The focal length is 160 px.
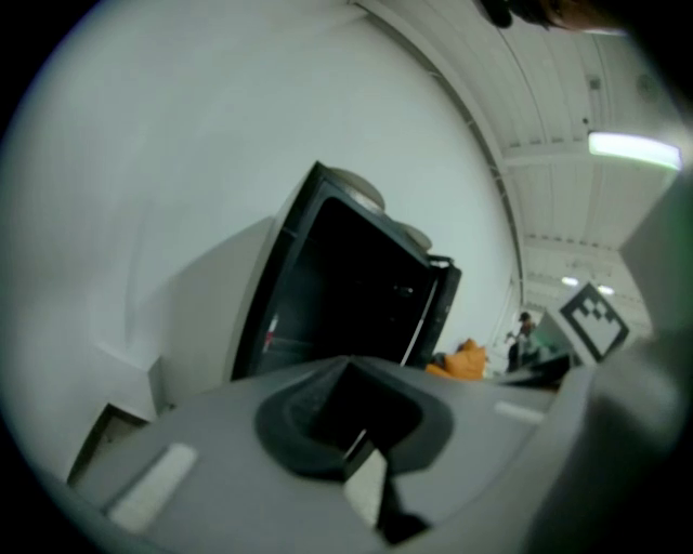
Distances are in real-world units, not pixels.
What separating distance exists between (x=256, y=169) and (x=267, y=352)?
61.2 centimetres

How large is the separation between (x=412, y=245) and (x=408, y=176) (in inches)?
25.71

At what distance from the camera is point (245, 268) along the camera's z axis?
480mm

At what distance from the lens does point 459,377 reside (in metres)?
1.06

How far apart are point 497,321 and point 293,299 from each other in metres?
3.39

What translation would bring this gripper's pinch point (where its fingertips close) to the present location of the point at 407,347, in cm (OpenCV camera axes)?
(14.2, 12.4, 26.8)

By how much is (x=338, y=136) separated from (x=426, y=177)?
22.25 inches

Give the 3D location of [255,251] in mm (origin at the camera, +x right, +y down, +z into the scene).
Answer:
(-304, -85, 488)

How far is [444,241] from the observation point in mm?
978

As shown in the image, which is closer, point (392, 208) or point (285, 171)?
point (285, 171)

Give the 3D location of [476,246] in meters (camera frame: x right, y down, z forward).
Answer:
(1.191, -0.292, 1.262)

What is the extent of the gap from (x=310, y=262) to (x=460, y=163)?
1.41m

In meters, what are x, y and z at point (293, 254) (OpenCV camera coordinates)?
(-0.071, -0.030, 0.206)

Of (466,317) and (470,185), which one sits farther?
(466,317)

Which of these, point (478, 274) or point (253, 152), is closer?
point (253, 152)

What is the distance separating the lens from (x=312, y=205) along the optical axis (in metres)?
0.21

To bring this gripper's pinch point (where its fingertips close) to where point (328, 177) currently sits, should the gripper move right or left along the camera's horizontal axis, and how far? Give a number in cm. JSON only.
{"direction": "left", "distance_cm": 3.5}

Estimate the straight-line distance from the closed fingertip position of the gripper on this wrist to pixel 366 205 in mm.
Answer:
221

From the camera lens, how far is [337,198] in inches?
8.77

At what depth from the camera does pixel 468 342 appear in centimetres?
136.1

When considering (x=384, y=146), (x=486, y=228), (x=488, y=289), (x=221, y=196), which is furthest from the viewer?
(x=488, y=289)

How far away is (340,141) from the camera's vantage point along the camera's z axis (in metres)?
0.55

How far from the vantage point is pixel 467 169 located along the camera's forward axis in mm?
1050

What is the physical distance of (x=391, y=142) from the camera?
66.4cm

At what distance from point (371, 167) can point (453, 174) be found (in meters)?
0.77

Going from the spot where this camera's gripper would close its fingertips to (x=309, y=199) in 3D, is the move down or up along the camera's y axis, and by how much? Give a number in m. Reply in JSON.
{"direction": "up", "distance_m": 0.157}

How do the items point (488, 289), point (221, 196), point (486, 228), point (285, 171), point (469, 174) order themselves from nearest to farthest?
point (221, 196) → point (285, 171) → point (469, 174) → point (486, 228) → point (488, 289)
